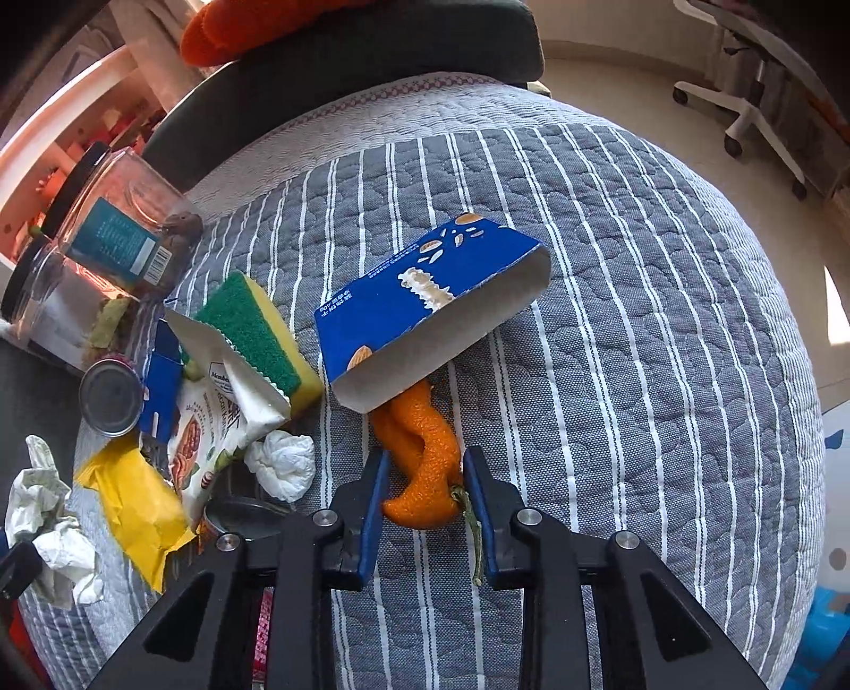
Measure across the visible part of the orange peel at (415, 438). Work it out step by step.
Actual span: about 5.2 cm
Edge pixels: (408, 389), (428, 529)
Span in pixels = sqrt((428 - 408)^2 + (529 - 389)^2) = 141 px
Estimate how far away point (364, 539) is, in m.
0.075
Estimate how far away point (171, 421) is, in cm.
13.3
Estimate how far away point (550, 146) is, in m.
0.171
